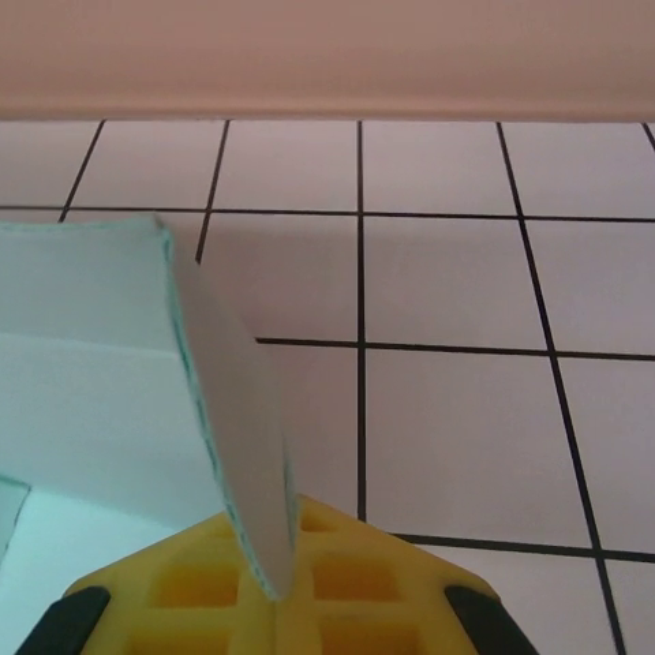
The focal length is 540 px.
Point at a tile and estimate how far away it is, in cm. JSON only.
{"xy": [448, 283], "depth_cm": 31.2}
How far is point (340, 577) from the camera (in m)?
0.070
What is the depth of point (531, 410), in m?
0.266
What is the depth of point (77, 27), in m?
0.399
